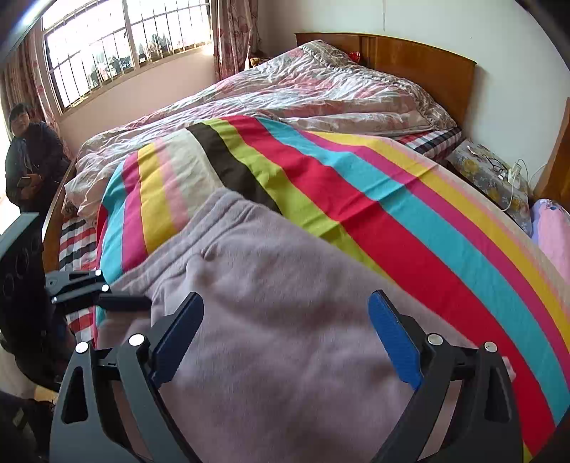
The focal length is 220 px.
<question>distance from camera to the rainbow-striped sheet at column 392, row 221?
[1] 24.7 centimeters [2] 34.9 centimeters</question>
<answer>1</answer>
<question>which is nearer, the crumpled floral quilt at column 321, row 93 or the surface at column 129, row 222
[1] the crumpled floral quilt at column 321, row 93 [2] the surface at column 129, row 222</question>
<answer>2</answer>
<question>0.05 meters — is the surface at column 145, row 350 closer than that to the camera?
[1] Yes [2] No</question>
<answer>2</answer>
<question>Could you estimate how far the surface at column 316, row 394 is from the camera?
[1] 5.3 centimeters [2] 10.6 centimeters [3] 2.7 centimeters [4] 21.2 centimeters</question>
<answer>2</answer>
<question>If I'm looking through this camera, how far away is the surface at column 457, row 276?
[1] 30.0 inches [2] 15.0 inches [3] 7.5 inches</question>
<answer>3</answer>
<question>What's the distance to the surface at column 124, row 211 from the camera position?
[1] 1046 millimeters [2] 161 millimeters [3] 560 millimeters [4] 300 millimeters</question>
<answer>4</answer>
